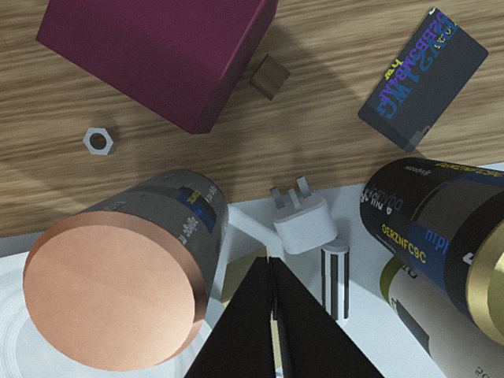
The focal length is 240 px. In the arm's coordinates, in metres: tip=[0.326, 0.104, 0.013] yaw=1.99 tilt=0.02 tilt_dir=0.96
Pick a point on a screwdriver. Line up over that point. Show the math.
Screwdriver: at (335, 279)
Where the gripper would land: (262, 222)
Gap right in the picture ≈ 0.059 m
Gap up in the picture ≈ -0.038 m
Picture right, in the arm's axes = (cos(yaw), sin(yaw)) = (cos(1.99), sin(1.99)) = (-0.407, 0.913)
Picture up, in the arm's axes = (-sin(yaw), cos(yaw)) = (-0.913, -0.407)
Move = gap right · picture right + gap up · picture up = 0.059 · (-0.407, 0.913) + (-0.038) · (-0.913, -0.407) = (0.011, 0.069) m
New position = tip + move = (0.326, 0.104) + (0.011, 0.069) = (0.337, 0.173) m
Distance to move = √(0.011² + 0.069²) = 0.070 m
Already lined up (within 0.02 m)? 0.070 ≥ 0.02, so no
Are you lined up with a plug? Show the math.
Plug: at (302, 219)
Where the gripper would land: (262, 222)
Gap right in the picture ≈ 0.026 m
Gap up in the picture ≈ 0.016 m
Picture right, in the arm's axes = (cos(yaw), sin(yaw)) = (cos(1.99), sin(1.99)) = (-0.407, 0.913)
Picture up, in the arm's axes = (-sin(yaw), cos(yaw)) = (-0.913, -0.407)
Move = gap right · picture right + gap up · picture up = 0.026 · (-0.407, 0.913) + 0.016 · (-0.913, -0.407) = (-0.025, 0.017) m
New position = tip + move = (0.326, 0.104) + (-0.025, 0.017) = (0.301, 0.121) m
Distance to move = √((-0.025)² + 0.017²) = 0.030 m
Lined up (within 0.02 m)? 0.030 ≥ 0.02, so no
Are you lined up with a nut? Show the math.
Nut: at (94, 143)
Where the gripper would land: (262, 222)
Gap right in the picture ≈ -0.129 m
Gap up in the picture ≈ 0.062 m
Picture right, in the arm's axes = (cos(yaw), sin(yaw)) = (cos(1.99), sin(1.99)) = (-0.407, 0.913)
Picture up, in the arm's axes = (-sin(yaw), cos(yaw)) = (-0.913, -0.407)
Move = gap right · picture right + gap up · picture up = -0.129 · (-0.407, 0.913) + 0.062 · (-0.913, -0.407) = (-0.004, -0.143) m
New position = tip + move = (0.326, 0.104) + (-0.004, -0.143) = (0.322, -0.039) m
Distance to move = √((-0.004)² + (-0.143)²) = 0.143 m
Lined up (within 0.02 m)? 0.143 ≥ 0.02, so no
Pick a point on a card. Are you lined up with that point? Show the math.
Card: at (423, 81)
Where the gripper would land: (262, 222)
Gap right in the picture ≈ 0.114 m
Gap up in the picture ≈ 0.113 m
Picture right, in the arm's axes = (cos(yaw), sin(yaw)) = (cos(1.99), sin(1.99)) = (-0.407, 0.913)
Picture up, in the arm's axes = (-sin(yaw), cos(yaw)) = (-0.913, -0.407)
Move = gap right · picture right + gap up · picture up = 0.114 · (-0.407, 0.913) + 0.113 · (-0.913, -0.407) = (-0.150, 0.058) m
New position = tip + move = (0.326, 0.104) + (-0.150, 0.058) = (0.176, 0.162) m
Distance to move = √((-0.150)² + 0.058²) = 0.161 m
Lined up (within 0.02 m)? 0.161 ≥ 0.02, so no
